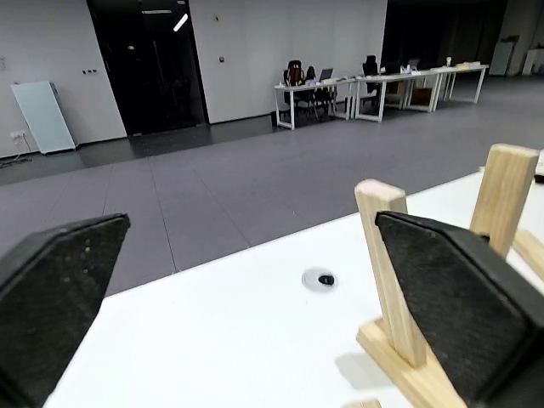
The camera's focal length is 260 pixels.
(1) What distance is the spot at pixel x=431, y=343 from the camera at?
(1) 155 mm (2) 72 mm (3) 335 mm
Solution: (2)
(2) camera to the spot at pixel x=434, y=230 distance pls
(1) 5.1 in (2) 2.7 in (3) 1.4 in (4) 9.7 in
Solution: (2)
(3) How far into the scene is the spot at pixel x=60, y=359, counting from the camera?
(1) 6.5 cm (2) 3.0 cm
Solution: (1)
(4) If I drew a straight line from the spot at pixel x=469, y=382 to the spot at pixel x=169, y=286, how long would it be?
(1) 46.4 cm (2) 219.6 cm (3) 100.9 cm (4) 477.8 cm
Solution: (1)
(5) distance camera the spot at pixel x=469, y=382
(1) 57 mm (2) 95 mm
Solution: (1)
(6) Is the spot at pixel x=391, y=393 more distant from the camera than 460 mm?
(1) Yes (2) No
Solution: (2)
